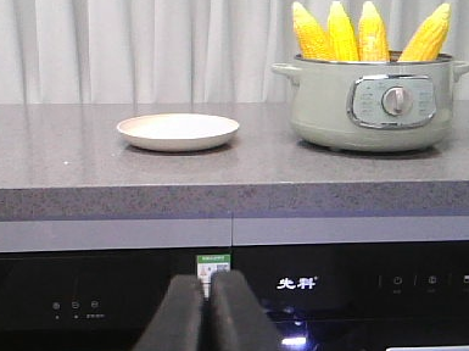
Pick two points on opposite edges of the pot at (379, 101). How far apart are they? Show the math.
Physical size ≈ 22.5 cm
Edge pixels: (291, 104), (452, 100)
Size in pixels = sqrt((452 - 291)^2 + (104 - 100)^2) = 161 px
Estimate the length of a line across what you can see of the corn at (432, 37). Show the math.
Physical size ≈ 4.4 cm
Edge pixels: (418, 28), (442, 44)
Size in pixels = sqrt((442 - 418)^2 + (44 - 28)^2) = 29 px
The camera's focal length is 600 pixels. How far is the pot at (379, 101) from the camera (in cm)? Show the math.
Depth = focal length * physical size / size in pixels = 600 * 22.5 / 161 = 83.9 cm
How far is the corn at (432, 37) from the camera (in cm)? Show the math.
Depth = focal length * physical size / size in pixels = 600 * 4.4 / 29 = 91.0 cm
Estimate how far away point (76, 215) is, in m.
0.747
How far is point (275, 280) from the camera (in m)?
0.791
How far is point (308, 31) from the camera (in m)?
0.910
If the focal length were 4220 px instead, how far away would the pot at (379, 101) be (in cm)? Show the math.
Depth = focal length * physical size / size in pixels = 4220 * 22.5 / 161 = 589.8 cm
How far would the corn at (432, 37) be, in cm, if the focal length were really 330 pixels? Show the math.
Depth = focal length * physical size / size in pixels = 330 * 4.4 / 29 = 50.1 cm
